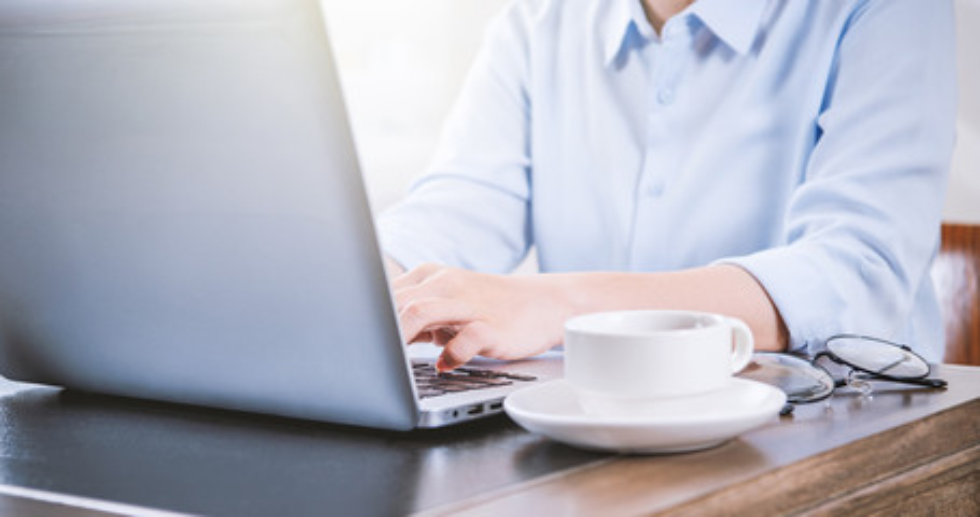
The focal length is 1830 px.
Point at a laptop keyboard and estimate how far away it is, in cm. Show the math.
Pixel: (462, 380)
Endpoints: (416, 380), (537, 378)
Span in the image = sqrt((537 - 416)^2 + (380 - 378)^2) = 121 px
Physical span ≈ 7.3 cm
Distance = focal length * physical span / span in the image = 1830 * 7.3 / 121 = 110.4 cm
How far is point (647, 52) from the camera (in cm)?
170.0
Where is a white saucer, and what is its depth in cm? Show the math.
Pixel: (647, 425)
Endpoints: (513, 418), (778, 412)
Span in the image = sqrt((778 - 513)^2 + (418 - 412)^2) = 265 px
Physical span ≈ 13.5 cm
Distance = focal length * physical span / span in the image = 1830 * 13.5 / 265 = 93.2 cm
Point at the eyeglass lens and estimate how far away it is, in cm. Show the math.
Pixel: (877, 356)
Endpoints: (828, 343), (927, 371)
Span in the image = sqrt((927 - 828)^2 + (371 - 343)^2) = 103 px
Physical span ≈ 6.3 cm
Distance = focal length * physical span / span in the image = 1830 * 6.3 / 103 = 111.9 cm
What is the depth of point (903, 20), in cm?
149.5
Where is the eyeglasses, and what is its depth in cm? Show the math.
Pixel: (836, 358)
Endpoints: (742, 375), (927, 362)
Span in the image = sqrt((927 - 742)^2 + (375 - 362)^2) = 185 px
Physical span ≈ 11.4 cm
Distance = focal length * physical span / span in the image = 1830 * 11.4 / 185 = 112.8 cm
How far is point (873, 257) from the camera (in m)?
1.382
